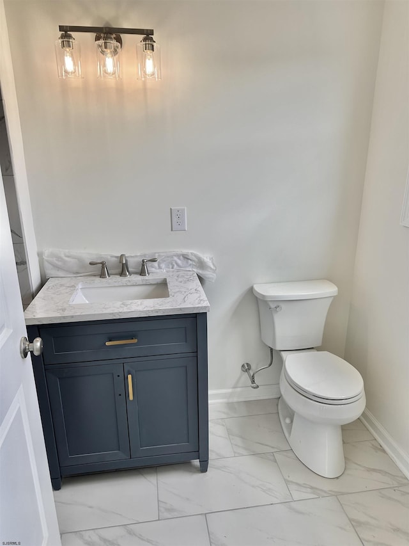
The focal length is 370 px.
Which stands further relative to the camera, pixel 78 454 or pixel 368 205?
pixel 368 205

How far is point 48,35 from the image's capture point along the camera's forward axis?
1628mm

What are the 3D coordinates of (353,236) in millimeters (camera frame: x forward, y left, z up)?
(2133, -846, 207)

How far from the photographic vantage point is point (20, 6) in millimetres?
1584

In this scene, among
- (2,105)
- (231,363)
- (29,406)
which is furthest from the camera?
(231,363)

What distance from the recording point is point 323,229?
210 centimetres

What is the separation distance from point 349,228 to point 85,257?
4.77 feet

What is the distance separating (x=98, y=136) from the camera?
1779 mm

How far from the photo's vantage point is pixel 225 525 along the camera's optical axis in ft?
5.07

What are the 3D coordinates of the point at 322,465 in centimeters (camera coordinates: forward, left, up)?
(179, -56, -92)

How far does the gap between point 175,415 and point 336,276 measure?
1203 mm

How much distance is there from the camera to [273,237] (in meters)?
2.06

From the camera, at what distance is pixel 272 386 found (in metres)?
2.34

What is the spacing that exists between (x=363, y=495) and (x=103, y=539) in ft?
3.71

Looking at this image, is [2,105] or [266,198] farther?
[266,198]

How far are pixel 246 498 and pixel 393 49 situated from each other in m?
2.16

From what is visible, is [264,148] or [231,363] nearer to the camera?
[264,148]

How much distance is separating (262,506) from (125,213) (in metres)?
1.49

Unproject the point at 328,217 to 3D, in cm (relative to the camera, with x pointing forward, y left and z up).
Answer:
(208, -69, 31)

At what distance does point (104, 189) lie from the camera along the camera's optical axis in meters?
1.85

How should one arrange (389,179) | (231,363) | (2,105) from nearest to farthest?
1. (2,105)
2. (389,179)
3. (231,363)

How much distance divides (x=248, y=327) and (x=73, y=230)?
3.64 feet

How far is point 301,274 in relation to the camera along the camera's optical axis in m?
2.15
